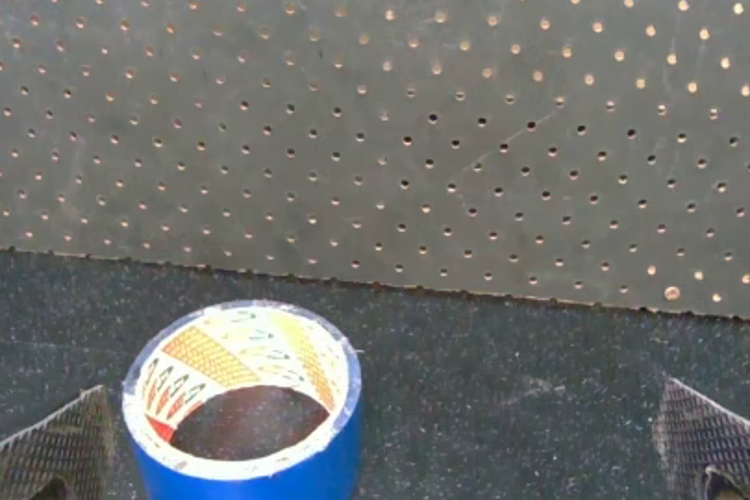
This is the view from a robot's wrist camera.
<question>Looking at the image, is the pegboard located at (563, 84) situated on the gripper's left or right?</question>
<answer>Horizontally, the pegboard is offset from the gripper to the right.</answer>
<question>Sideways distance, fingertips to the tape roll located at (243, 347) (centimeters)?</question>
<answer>The left-right offset of the tape roll with respect to the end effector is 6.8 cm to the left.</answer>
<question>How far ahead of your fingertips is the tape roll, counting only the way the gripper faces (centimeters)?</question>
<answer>In the gripper's forward direction, the gap from the tips to the tape roll measures 14.1 cm.</answer>
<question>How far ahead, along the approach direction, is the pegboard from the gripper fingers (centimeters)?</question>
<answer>To be level with the pegboard, the gripper must still advance 22.4 cm.</answer>
